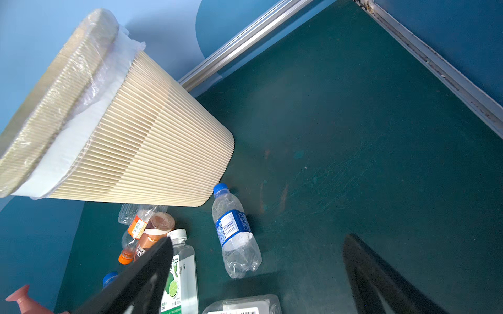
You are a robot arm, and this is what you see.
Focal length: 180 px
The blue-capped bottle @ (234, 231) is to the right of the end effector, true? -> No.
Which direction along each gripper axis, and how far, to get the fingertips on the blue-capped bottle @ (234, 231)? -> Left 1.1 inches, then down 6.5 inches, then forward 5.5 inches.
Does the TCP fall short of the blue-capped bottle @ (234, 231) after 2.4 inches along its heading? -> Yes.
